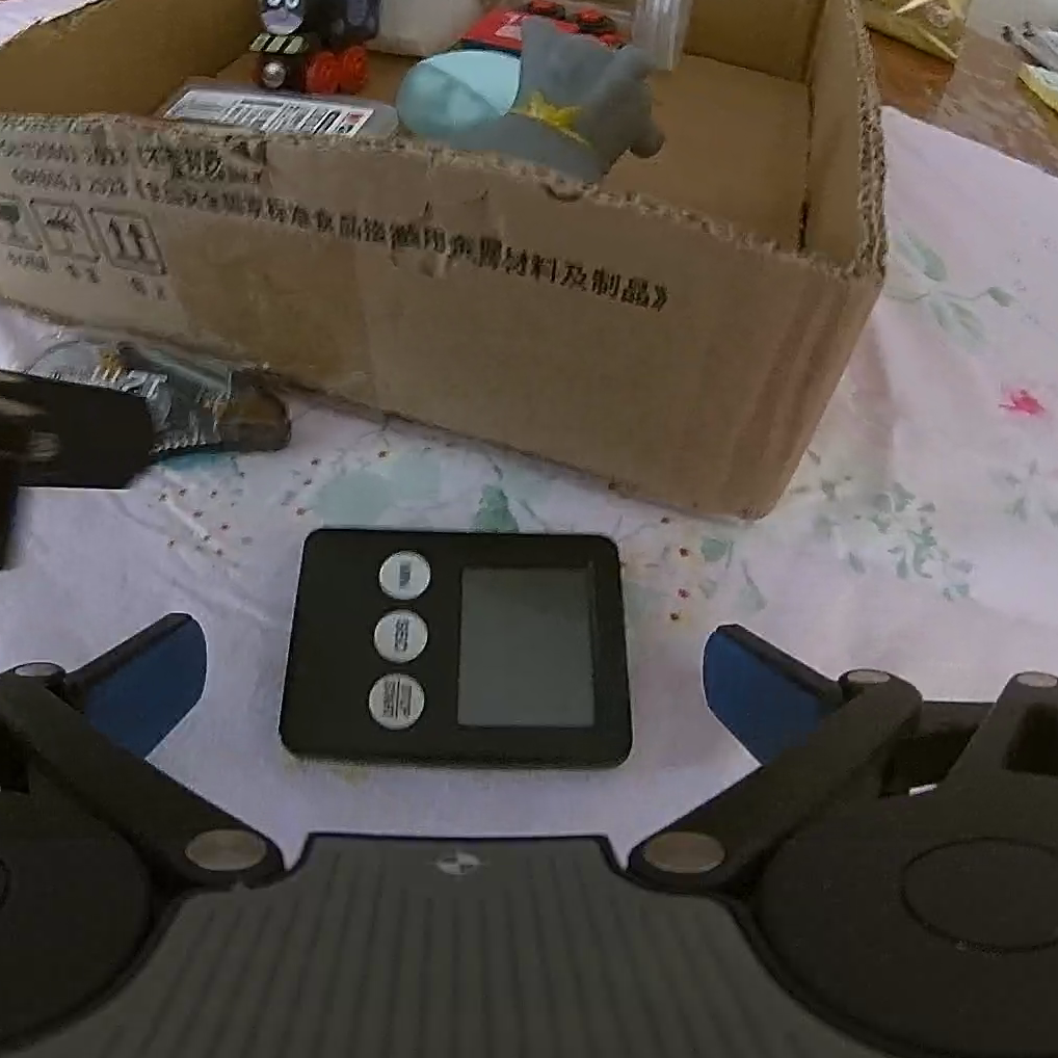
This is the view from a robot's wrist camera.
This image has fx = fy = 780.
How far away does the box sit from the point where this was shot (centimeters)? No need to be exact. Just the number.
15
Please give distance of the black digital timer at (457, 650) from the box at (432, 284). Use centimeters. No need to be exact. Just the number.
7
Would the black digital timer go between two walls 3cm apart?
no
